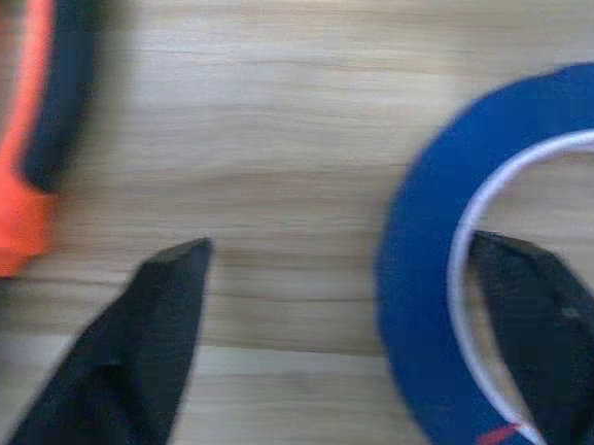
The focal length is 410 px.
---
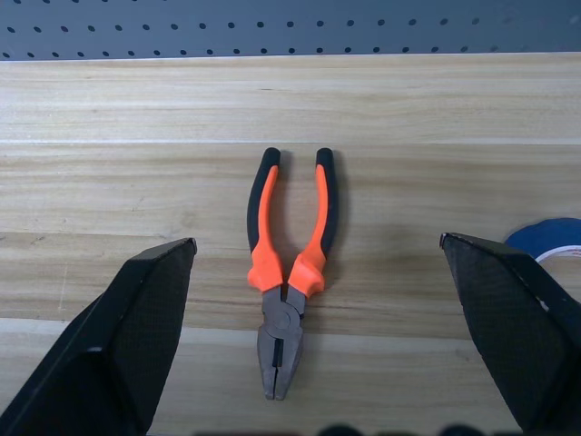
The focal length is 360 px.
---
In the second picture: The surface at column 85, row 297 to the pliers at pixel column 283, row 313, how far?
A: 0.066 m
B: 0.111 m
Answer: B
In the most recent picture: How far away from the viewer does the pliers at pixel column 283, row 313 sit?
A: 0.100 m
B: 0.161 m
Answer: B
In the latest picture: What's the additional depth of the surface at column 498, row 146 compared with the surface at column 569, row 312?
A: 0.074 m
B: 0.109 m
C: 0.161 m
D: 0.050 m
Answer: C
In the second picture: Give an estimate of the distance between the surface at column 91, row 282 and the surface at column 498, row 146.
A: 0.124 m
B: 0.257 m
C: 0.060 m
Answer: B
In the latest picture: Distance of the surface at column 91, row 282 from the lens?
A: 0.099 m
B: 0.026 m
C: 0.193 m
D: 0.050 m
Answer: C
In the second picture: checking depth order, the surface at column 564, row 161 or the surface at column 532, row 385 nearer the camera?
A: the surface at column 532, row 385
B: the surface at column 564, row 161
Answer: A
